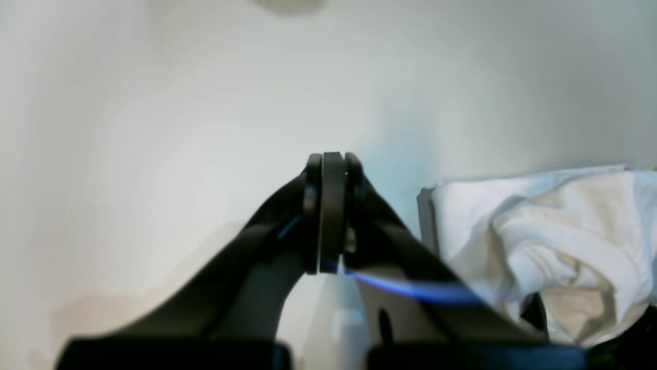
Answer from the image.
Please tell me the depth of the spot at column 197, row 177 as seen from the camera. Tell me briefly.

20 centimetres or so.

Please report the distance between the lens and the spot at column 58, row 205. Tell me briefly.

Its depth is about 18 centimetres.

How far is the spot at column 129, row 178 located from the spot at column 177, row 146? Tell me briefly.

About 4 centimetres.

